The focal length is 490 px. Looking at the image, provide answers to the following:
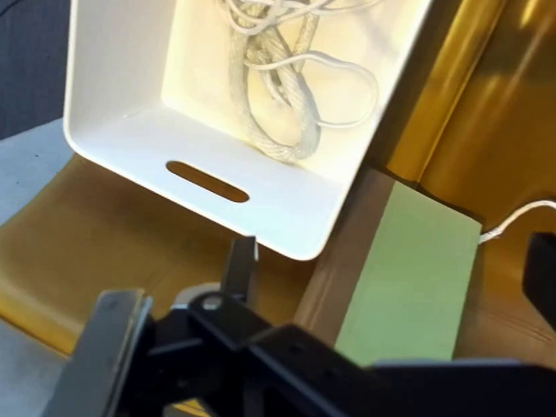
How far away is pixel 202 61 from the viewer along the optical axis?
1.935 ft

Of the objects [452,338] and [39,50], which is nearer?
[452,338]

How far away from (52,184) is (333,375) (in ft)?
1.908

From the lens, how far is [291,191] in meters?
0.568

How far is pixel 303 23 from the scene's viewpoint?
529mm

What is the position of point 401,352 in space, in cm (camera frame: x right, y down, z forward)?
(11.5, 13.4, 45.4)

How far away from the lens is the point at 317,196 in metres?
0.567

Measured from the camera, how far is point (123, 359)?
9.8 centimetres

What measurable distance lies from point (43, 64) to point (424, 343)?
1.503 metres

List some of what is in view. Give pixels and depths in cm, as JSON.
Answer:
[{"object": "bin", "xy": [282, 210], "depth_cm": 53.4}]

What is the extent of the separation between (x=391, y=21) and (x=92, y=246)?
0.393 metres

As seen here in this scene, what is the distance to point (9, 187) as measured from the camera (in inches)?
32.28

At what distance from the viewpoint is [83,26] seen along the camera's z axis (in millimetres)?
451

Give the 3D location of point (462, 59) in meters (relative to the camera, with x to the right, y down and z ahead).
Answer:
(0.188, -0.152, 0.490)

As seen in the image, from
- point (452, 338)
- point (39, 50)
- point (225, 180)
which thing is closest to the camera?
point (452, 338)

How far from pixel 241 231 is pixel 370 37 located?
24.2cm

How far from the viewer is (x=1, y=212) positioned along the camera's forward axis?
0.771m

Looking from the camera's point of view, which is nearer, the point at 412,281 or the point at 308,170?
the point at 412,281
